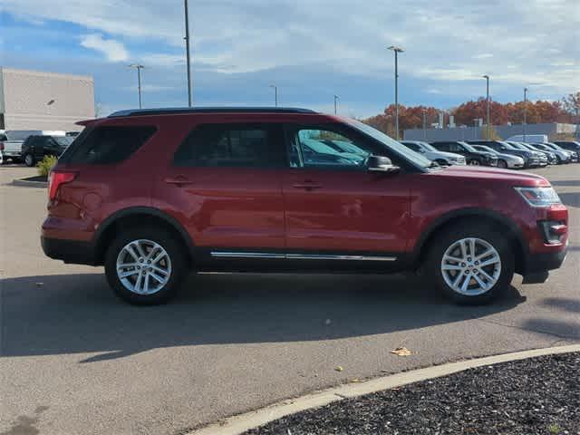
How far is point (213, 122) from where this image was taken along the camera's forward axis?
6.36m

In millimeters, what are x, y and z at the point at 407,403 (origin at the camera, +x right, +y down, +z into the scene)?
(680, 1079, 3699)

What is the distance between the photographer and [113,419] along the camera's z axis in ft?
12.6

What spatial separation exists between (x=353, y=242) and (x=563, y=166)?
38.9 metres

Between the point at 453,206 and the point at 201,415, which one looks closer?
the point at 201,415

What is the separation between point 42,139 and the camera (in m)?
33.2

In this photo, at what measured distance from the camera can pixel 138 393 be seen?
13.8 feet

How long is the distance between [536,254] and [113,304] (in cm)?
422

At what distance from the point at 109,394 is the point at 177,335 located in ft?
4.25

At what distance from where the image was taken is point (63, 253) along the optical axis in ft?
21.3

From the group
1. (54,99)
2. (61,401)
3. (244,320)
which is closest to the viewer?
(61,401)

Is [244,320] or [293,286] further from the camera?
[293,286]

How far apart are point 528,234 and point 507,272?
0.41m

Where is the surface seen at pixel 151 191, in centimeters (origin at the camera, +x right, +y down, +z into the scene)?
(-136, -25, 630)

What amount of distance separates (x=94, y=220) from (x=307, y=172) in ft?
7.17

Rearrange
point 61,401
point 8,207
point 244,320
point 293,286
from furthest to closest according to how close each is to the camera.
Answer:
point 8,207 > point 293,286 > point 244,320 > point 61,401

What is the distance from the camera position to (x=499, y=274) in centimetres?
611

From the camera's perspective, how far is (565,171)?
32.9 metres

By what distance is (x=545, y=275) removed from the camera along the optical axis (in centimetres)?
625

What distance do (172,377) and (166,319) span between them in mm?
1531

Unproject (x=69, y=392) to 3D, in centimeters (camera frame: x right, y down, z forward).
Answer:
(-147, 117, 425)

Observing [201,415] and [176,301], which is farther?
[176,301]

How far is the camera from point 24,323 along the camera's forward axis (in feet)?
19.4
